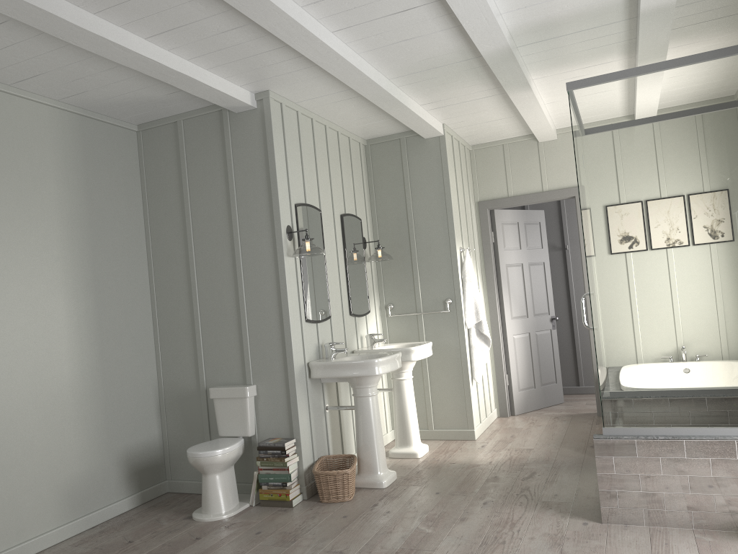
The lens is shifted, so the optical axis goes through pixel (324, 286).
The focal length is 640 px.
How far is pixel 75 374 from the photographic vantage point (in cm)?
410

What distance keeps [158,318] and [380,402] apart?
2.12 metres

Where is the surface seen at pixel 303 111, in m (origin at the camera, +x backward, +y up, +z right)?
(-4.78, 1.32, -0.16)

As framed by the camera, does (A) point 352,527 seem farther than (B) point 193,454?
No

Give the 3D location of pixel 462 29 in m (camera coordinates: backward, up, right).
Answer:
(-3.65, 1.47, 0.79)

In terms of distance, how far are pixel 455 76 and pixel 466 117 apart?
45.0 inches

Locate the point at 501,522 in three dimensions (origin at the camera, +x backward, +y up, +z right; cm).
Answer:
(-352, -130, 98)

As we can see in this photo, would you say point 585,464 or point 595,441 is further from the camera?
point 585,464

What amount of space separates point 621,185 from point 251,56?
2.19 meters

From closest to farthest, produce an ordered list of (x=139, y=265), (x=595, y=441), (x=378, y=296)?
1. (x=595, y=441)
2. (x=139, y=265)
3. (x=378, y=296)

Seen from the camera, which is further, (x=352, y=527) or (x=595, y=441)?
(x=352, y=527)

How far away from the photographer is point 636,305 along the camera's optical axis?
131 inches

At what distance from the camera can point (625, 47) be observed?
417 centimetres

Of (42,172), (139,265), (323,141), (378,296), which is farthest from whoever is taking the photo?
(378,296)

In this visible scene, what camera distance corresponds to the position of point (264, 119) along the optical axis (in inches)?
172

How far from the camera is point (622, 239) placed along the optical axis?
334 cm

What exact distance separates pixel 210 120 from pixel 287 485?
8.47 feet

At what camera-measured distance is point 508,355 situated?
645 centimetres

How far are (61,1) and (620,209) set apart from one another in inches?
115

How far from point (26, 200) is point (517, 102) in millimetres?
3533

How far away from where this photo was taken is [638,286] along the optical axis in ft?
10.9

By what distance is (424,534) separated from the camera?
11.3 feet

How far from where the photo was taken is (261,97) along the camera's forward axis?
437cm
